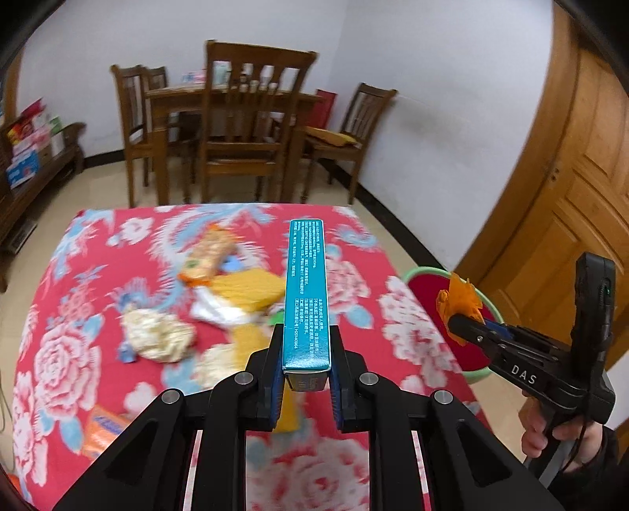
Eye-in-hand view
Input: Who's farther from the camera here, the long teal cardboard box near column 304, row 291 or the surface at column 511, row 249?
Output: surface at column 511, row 249
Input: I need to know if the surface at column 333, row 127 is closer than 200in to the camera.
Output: Yep
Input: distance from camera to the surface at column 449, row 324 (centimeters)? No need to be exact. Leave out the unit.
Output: 19
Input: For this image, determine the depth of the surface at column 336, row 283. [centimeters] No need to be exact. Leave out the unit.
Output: 33
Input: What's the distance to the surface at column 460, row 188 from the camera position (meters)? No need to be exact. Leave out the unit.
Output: 1.05
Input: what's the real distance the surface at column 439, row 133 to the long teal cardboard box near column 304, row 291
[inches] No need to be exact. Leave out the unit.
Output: 57
